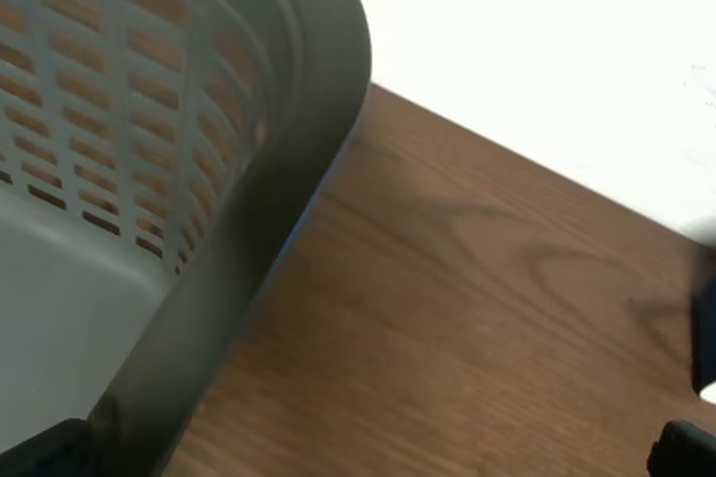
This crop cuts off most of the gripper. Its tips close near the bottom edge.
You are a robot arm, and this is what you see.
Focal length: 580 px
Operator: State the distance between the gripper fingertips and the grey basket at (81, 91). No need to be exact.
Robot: 23 cm away.
